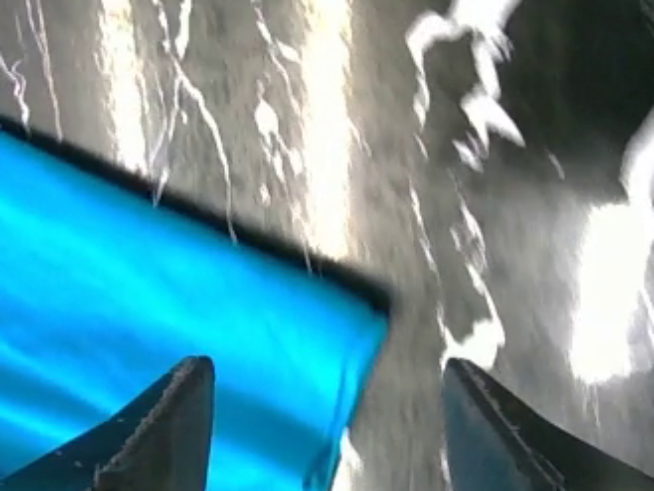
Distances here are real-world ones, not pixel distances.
> Measure the straight-line distance from the spot at column 187, row 36 to the spot at column 148, row 193.
0.049 m
> How far are the spot at column 146, row 179 and the spot at column 601, row 44 from each other?
0.127 m
> Give me the range from the camera to the spot at column 362, row 2.
0.178 m
> Which is the more distant of the spot at column 187, row 36 and the spot at column 158, row 442?
The spot at column 187, row 36
> The spot at column 146, row 179 is it farther from camera than the spot at column 601, row 44? True or false?
True
> Camera distance of the spot at column 148, row 193?
0.225 m
> Is distance camera to the spot at column 458, row 402 smaller than 0.061 m? True or false?
False
> Distance between the spot at column 158, row 442 and the spot at column 362, row 2 please
0.115 m
